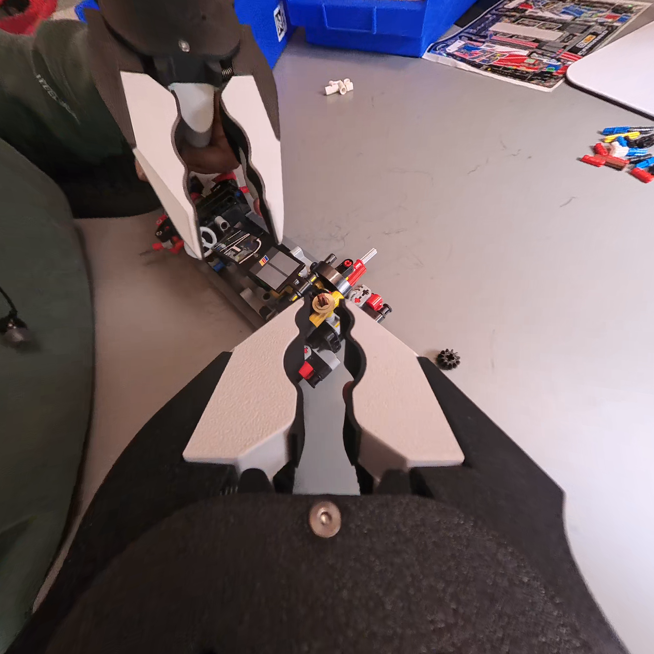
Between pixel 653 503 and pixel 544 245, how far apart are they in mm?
163

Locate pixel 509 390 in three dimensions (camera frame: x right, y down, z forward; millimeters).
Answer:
(110, 38, 166)

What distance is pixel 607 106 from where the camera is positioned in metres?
0.255

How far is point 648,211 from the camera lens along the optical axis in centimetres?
20.2

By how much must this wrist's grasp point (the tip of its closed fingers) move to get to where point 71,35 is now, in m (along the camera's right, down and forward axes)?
(-0.213, -0.229, 0.076)

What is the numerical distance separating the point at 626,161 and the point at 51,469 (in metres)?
0.458

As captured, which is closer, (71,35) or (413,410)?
(413,410)

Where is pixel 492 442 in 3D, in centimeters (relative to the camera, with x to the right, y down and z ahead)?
(4.0, 2.8, 6.7)

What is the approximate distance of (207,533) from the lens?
0.047m

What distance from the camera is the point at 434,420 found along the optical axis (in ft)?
0.237

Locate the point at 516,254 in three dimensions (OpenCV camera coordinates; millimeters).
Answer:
(141, -54, 204)

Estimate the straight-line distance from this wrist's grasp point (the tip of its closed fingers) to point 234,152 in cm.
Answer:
14.4

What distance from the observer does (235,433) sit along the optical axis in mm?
69

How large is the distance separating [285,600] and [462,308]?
0.191 m

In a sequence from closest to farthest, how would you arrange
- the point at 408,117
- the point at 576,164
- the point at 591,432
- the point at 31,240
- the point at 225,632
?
the point at 225,632
the point at 591,432
the point at 31,240
the point at 576,164
the point at 408,117

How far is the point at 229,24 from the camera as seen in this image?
165 millimetres

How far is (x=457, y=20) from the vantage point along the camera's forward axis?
1.214 ft

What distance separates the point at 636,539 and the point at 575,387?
71 mm

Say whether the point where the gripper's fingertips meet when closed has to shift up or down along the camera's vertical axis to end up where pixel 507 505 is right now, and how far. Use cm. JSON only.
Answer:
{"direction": "down", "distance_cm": 5.0}

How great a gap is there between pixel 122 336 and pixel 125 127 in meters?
0.157

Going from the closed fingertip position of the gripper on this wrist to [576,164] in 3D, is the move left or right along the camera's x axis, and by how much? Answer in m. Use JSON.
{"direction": "right", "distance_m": 0.211}

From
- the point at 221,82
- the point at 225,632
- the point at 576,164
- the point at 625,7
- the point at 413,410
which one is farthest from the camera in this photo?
the point at 625,7

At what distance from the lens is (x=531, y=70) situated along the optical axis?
0.298 meters

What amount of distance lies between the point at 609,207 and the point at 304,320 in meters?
0.257

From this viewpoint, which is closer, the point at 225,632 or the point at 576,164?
the point at 225,632

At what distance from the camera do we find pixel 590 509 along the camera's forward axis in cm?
13.6

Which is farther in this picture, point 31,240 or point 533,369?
point 31,240
